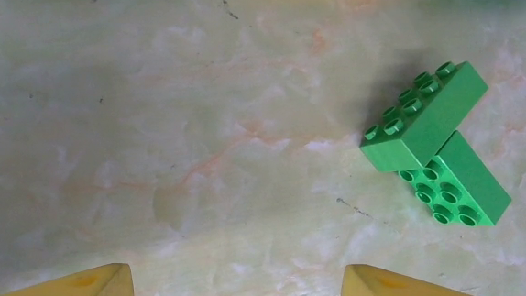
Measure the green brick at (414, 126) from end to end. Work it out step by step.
Physical size ≈ 7.1 cm
Edge pixels: (376, 168), (471, 66)
Size in the image = √((471 − 376)² + (168 − 66)²) = 139 px
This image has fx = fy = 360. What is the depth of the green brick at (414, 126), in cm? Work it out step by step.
Distance from the camera = focal length × physical size / size in the image = 360 × 7.1 / 139 = 18.4 cm
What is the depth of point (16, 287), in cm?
14.3
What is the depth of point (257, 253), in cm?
17.3
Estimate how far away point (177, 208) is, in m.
0.165
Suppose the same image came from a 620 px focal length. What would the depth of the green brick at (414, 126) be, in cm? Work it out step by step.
Distance from the camera = focal length × physical size / size in the image = 620 × 7.1 / 139 = 31.7 cm
